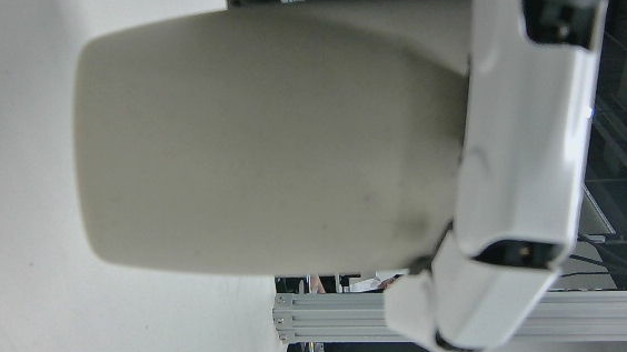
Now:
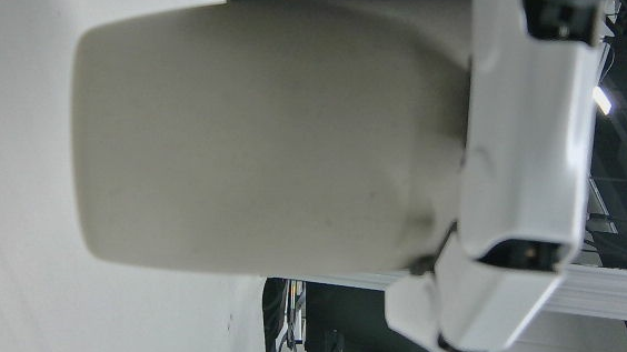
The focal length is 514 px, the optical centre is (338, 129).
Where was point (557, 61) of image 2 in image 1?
moved
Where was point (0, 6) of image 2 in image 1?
[28, 146]
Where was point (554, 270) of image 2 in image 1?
on the gripper
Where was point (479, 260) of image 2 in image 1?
moved
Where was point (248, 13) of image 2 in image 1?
moved
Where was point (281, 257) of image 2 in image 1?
moved
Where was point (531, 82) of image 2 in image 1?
moved
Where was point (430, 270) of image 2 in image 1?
on the gripper
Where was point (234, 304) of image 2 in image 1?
out of view
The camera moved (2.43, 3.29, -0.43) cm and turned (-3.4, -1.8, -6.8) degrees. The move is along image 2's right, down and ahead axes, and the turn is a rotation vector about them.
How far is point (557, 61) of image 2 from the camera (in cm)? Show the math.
Match in image 1: it moved, so can't triangulate
Depth ≈ 7.2 cm
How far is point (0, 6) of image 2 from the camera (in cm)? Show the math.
Match in image 1: (28, 146)
Lens distortion: small
Corrected for the turn = (28, 146) rotated by (3.4, 1.8, 6.8) degrees = (51, 80)
Shift in y = 80 - 6 = 74 px
Pixels from centre = 80 - 129 = -49 px
Depth = (focal length * move down - pixels from centre * move ahead) / shift = (514 * 3.29 - (-49) * (-0.43)) / 74 = (1691.06 - 21.07) / 74 = 1669.99 / 74 = 22.6 cm
